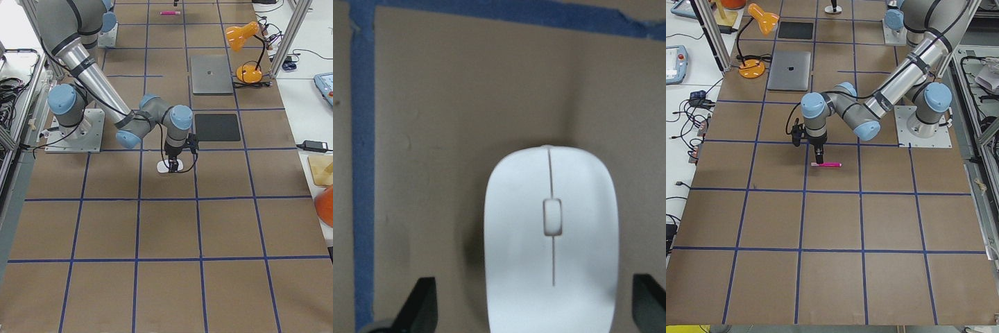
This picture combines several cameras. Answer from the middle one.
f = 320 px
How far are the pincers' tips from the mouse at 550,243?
3.6 cm.
